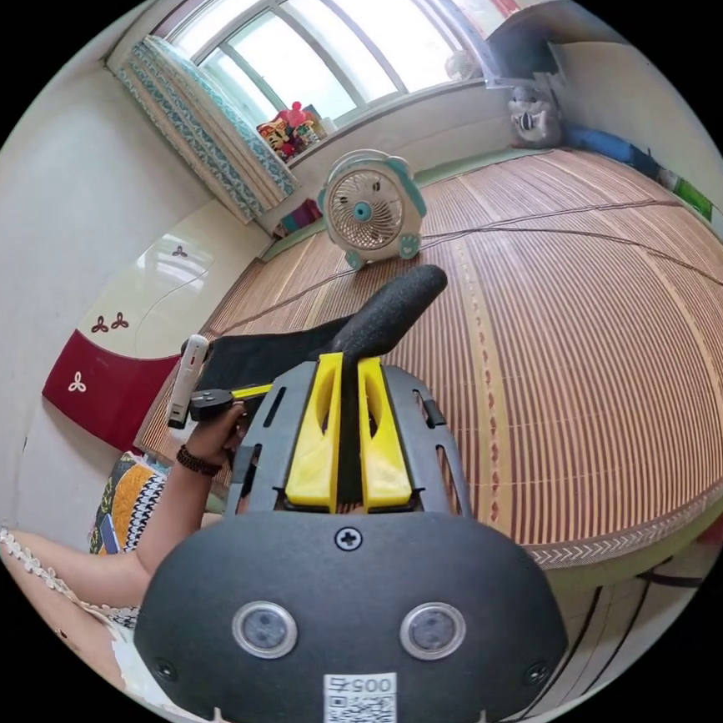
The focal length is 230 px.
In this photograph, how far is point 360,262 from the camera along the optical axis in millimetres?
673

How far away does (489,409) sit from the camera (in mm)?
294

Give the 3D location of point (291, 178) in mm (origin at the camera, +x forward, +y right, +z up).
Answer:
(1277, -479, 1254)

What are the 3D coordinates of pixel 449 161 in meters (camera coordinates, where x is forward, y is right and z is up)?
(1.072, 0.551, 1.238)

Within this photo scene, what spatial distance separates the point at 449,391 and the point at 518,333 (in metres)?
0.150

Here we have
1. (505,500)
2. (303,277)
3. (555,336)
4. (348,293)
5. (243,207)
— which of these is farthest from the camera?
(243,207)

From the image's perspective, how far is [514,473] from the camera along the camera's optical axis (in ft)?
0.765

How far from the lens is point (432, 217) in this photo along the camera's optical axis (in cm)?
73.0

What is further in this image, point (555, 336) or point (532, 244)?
point (532, 244)

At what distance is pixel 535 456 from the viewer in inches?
8.93

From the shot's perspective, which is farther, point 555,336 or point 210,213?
point 210,213

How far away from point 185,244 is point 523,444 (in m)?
1.808

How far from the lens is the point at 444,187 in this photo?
86.8 cm

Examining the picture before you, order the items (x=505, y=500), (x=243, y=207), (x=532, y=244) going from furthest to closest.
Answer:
1. (x=243, y=207)
2. (x=532, y=244)
3. (x=505, y=500)

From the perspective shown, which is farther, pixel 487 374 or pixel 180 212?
pixel 180 212

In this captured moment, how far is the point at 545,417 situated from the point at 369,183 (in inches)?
25.17

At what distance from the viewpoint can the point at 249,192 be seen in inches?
51.87

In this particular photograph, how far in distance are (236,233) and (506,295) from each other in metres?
1.810

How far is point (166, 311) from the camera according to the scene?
3.288 ft

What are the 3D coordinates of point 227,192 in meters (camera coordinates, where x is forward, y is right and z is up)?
(1.311, -1.008, 1.273)

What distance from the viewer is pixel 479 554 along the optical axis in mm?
39

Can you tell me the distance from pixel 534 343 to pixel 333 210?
61.2 centimetres

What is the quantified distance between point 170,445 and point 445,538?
1047 millimetres
